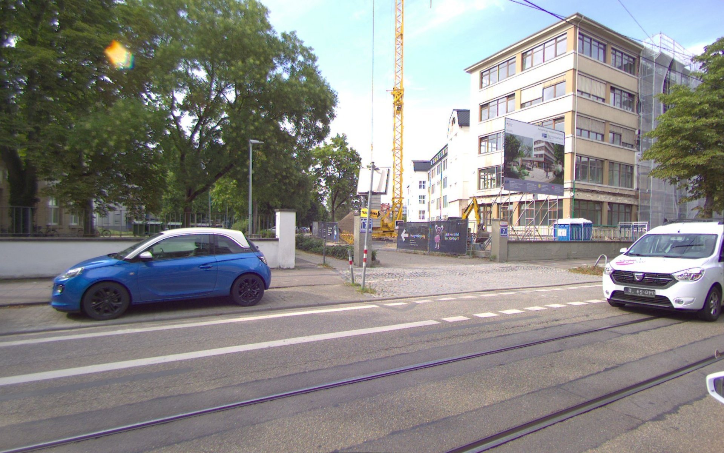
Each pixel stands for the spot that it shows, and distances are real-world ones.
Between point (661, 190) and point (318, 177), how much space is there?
3872cm

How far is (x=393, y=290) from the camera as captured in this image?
9.25 metres

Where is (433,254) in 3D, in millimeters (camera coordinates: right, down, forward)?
(3623, 1284, 19697)

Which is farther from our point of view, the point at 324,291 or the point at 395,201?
the point at 395,201

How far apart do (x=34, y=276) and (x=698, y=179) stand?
91.5 feet

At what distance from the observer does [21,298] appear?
6977mm

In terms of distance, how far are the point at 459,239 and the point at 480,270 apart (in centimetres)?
609

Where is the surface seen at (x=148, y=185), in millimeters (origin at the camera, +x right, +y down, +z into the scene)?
(-10150, -1946, 17422)

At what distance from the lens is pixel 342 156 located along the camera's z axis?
4329 centimetres

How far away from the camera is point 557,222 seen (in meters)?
23.0

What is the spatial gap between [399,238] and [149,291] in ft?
65.0

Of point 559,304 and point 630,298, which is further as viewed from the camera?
point 630,298

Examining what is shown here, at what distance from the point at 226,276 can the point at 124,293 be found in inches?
65.0

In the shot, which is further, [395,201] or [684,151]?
[395,201]

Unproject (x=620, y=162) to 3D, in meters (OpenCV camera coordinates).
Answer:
(28.89, -7.22, 41.88)

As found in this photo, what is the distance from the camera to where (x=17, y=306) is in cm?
667

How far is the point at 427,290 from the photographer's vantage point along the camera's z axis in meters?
9.46

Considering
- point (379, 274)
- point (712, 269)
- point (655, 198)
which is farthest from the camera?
point (655, 198)

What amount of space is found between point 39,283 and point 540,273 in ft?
48.1

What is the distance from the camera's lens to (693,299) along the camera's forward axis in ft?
22.2

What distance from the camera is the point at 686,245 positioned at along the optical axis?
860 centimetres

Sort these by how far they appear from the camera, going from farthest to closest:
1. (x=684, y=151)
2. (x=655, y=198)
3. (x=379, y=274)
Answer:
1. (x=655, y=198)
2. (x=684, y=151)
3. (x=379, y=274)

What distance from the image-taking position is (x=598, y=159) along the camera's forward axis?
127 feet
